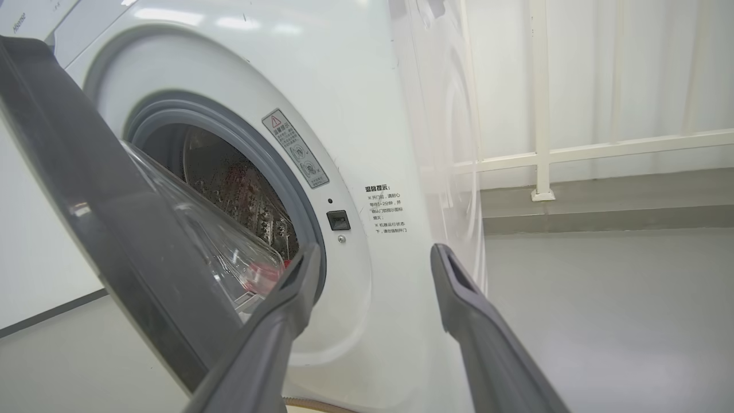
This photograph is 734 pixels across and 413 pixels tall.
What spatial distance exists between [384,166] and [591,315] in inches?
27.98

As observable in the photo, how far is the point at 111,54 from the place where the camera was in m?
0.295

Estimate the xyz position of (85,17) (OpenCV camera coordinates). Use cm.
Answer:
(-29.7, -22.5, 28.2)

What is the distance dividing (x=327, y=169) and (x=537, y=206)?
0.983m

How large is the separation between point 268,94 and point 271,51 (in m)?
0.046

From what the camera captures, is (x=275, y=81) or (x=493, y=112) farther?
(x=493, y=112)

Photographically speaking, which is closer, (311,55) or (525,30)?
(311,55)

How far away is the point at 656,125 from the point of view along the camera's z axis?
86.8 centimetres

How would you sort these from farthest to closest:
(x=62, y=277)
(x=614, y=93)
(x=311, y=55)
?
(x=62, y=277), (x=614, y=93), (x=311, y=55)

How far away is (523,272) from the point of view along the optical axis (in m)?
0.831

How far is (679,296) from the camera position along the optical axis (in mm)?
607

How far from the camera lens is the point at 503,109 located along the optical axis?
1.013 meters

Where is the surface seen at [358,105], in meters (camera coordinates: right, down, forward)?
(-0.005, -0.089, 0.204)

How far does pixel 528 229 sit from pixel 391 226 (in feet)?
3.062

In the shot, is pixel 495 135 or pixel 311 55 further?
pixel 495 135

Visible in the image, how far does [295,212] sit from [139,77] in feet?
0.740

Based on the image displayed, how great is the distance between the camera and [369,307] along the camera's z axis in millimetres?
317

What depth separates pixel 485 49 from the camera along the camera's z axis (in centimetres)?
95.6

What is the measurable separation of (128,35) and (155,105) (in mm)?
69

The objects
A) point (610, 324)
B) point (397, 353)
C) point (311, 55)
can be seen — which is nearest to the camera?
point (311, 55)

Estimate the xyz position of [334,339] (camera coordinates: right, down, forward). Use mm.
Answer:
(-42, 152, 385)

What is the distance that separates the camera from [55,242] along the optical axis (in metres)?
1.267

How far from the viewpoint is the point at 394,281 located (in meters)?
0.274
